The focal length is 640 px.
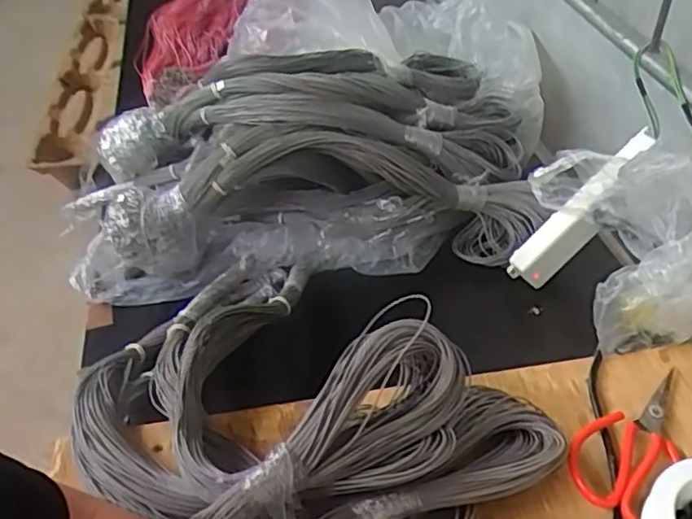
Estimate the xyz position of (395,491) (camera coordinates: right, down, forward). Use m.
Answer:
(0.034, 0.163, 0.450)

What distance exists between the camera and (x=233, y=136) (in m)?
0.715

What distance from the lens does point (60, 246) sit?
5.396 ft

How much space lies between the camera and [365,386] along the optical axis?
455mm

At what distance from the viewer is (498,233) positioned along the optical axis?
768 millimetres

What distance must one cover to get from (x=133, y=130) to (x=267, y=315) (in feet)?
1.136

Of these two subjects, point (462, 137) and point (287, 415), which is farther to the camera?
point (462, 137)

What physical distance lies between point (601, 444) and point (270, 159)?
415mm

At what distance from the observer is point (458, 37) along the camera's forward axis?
90.6cm

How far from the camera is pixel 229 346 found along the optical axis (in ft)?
1.948

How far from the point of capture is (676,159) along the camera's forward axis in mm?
535

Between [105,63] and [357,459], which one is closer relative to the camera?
[357,459]

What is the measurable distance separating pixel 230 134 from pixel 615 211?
1.366 feet

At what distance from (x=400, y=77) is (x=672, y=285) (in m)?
0.436

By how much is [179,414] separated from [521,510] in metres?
0.272

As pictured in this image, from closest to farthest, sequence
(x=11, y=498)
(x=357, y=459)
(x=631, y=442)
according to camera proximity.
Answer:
(x=11, y=498) → (x=357, y=459) → (x=631, y=442)

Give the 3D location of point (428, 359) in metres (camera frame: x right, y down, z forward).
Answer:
(0.064, 0.078, 0.502)

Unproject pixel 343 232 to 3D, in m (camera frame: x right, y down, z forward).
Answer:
(-0.002, -0.032, 0.751)

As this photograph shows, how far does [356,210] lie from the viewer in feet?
2.456

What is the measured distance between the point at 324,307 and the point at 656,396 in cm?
36.0

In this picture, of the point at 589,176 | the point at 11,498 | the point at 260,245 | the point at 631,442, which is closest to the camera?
the point at 11,498

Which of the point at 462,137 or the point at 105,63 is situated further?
the point at 105,63

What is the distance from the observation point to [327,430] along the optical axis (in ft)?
1.458
